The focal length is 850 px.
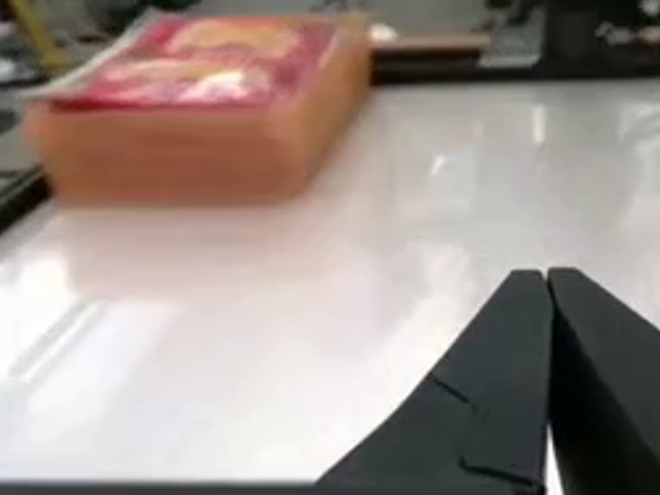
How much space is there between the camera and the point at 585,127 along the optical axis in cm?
61.2

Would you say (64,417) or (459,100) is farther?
(459,100)

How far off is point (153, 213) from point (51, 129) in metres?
0.083

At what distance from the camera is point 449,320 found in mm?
418

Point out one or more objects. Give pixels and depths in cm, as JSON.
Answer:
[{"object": "tray", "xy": [197, 142], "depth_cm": 55.0}]

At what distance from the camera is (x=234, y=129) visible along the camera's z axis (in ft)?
1.770

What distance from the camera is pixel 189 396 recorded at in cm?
39.9

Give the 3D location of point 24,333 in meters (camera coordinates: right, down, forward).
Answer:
(-0.153, 0.043, 0.470)

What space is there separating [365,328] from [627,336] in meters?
0.346

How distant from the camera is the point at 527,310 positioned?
0.295ft

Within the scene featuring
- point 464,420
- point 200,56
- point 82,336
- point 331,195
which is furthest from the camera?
point 200,56

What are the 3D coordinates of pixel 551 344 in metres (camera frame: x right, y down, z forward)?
(0.022, 0.010, 0.082)

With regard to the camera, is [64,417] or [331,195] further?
[331,195]

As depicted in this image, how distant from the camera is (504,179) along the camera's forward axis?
55.3cm

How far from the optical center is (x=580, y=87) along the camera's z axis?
68.9 centimetres

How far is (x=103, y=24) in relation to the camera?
486.0 cm

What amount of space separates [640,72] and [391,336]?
40.4 centimetres

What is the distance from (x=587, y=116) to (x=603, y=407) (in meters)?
0.588
